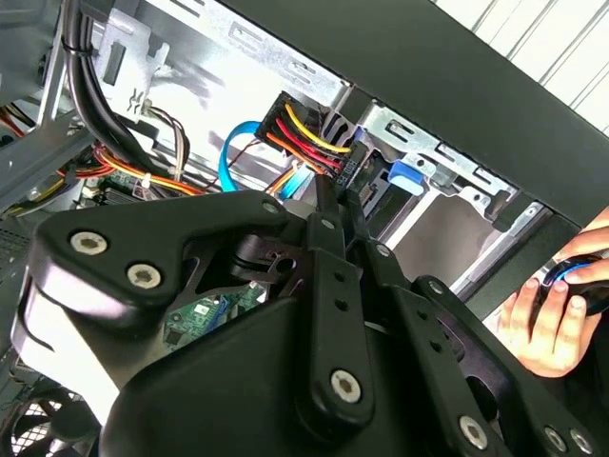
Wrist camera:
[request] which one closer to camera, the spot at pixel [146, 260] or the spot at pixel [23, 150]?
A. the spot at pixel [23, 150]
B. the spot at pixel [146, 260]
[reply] B.
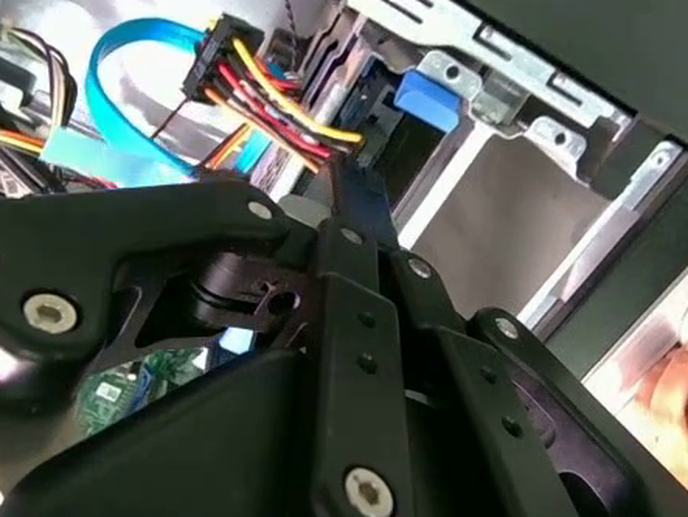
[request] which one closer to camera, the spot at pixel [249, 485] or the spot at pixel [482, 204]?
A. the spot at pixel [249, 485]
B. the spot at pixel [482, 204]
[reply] A.
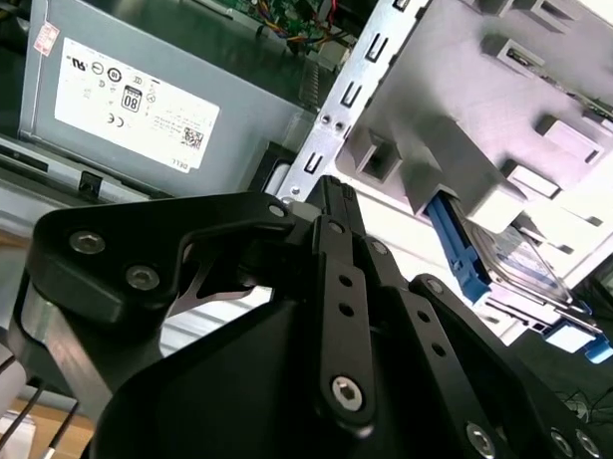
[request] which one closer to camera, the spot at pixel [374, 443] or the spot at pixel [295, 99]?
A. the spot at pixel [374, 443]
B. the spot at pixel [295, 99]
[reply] A.
